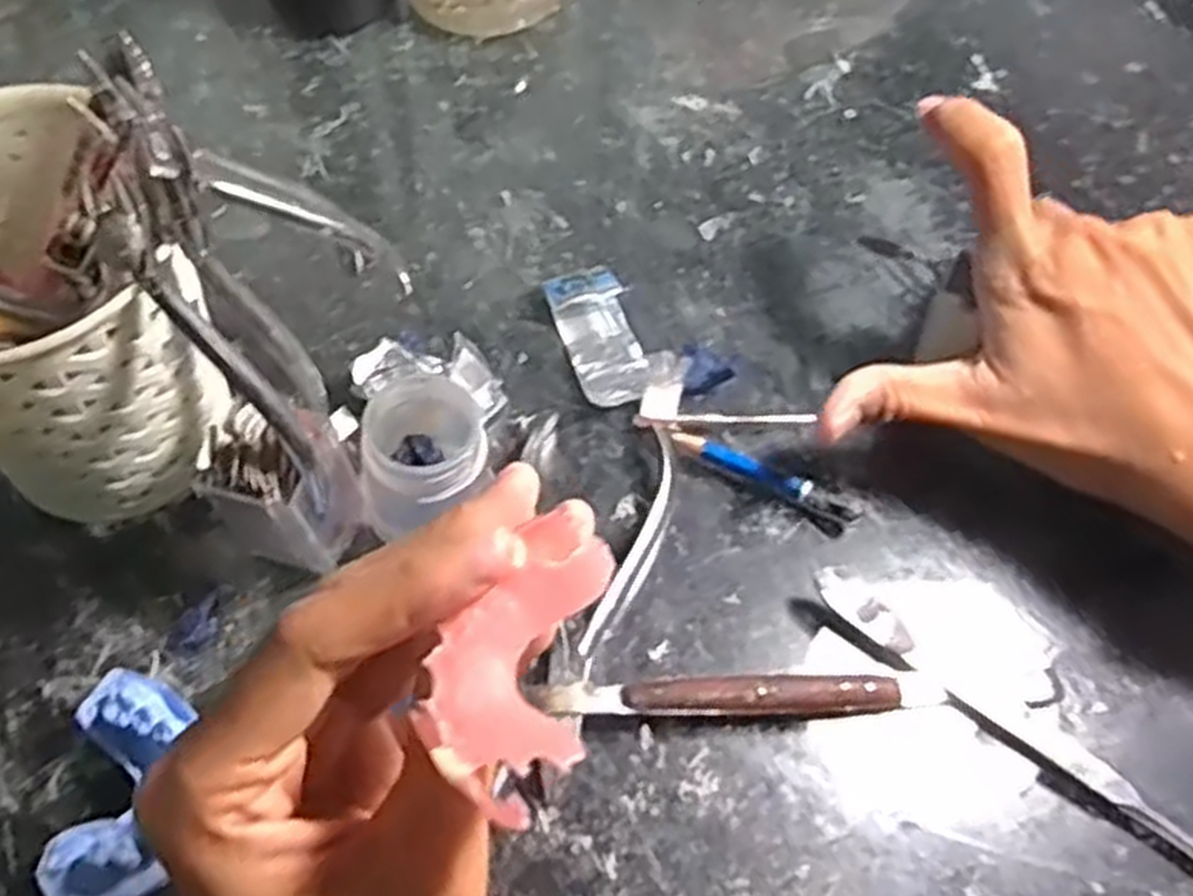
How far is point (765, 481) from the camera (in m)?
0.351
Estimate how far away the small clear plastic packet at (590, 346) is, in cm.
38.7
